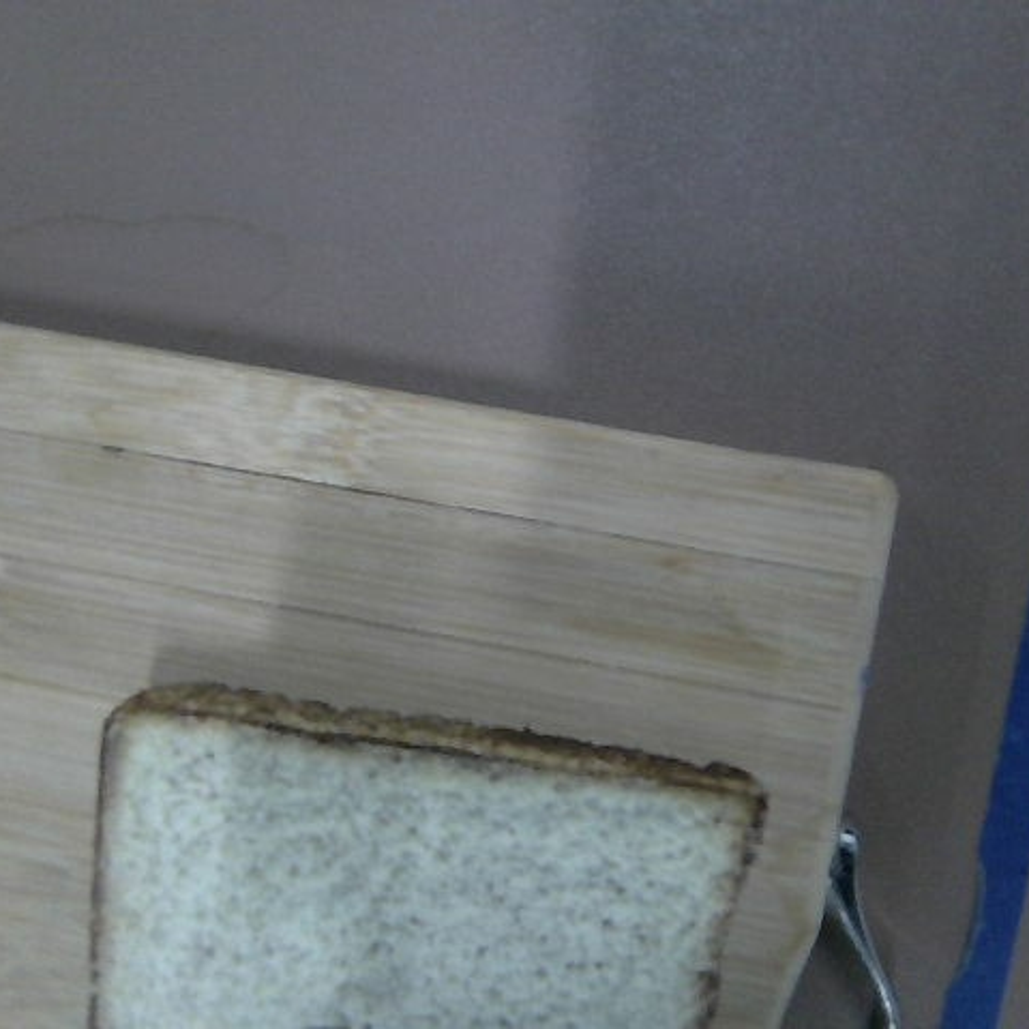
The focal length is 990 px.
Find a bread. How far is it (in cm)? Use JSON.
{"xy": [314, 867], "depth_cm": 16.1}
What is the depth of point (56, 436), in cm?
18.0
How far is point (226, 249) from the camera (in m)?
0.19
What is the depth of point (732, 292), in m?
0.18
